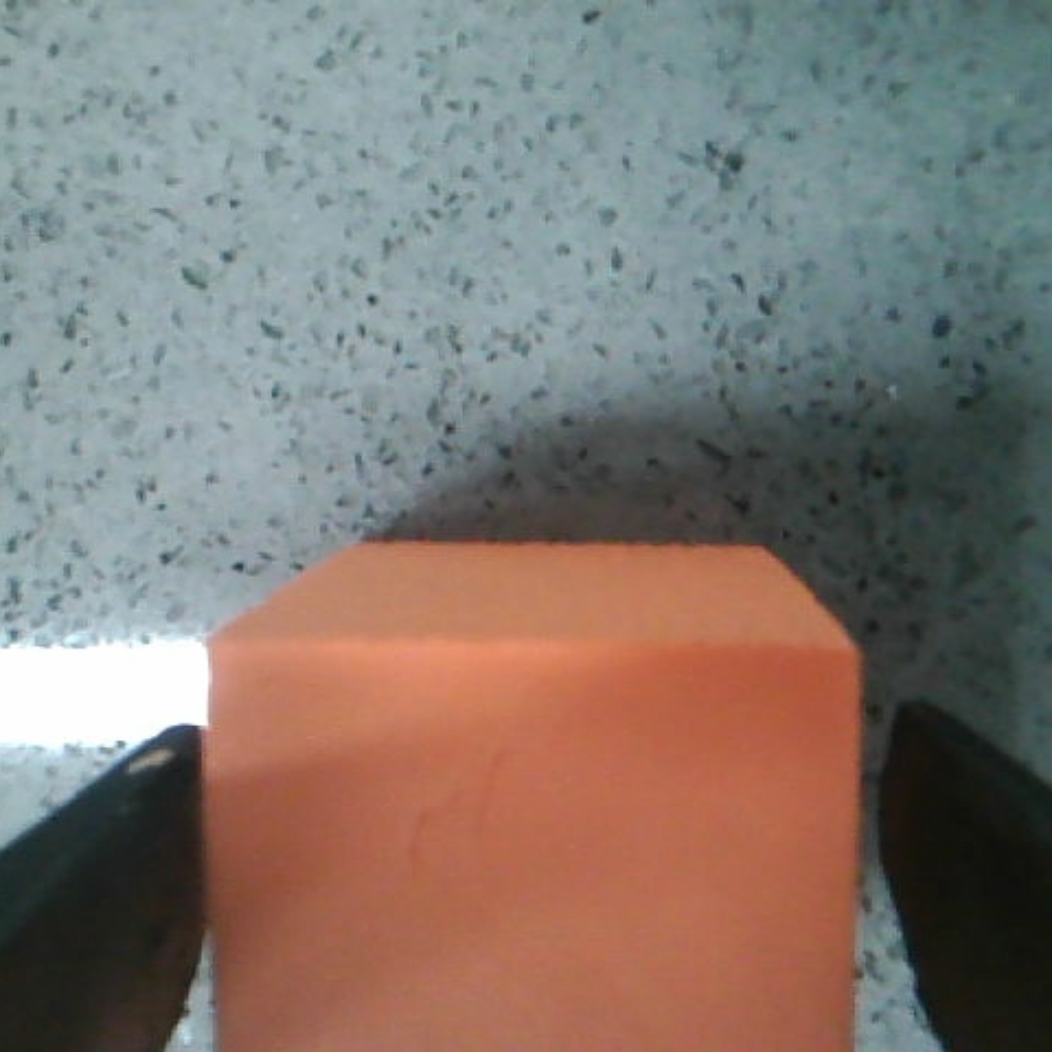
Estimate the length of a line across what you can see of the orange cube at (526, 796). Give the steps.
Actual size: about 5.9 cm
Endpoints: (207, 796), (858, 796)
Apparent size = 858 - 207 = 651 px
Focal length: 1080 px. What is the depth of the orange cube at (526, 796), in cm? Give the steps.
Depth = focal length * actual size / apparent size = 1080 * 5.9 / 651 = 9.8 cm
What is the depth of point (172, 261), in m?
0.156
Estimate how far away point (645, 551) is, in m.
0.150
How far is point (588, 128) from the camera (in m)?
0.151
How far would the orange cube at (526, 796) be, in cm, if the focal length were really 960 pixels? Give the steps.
Depth = focal length * actual size / apparent size = 960 * 5.9 / 651 = 8.7 cm
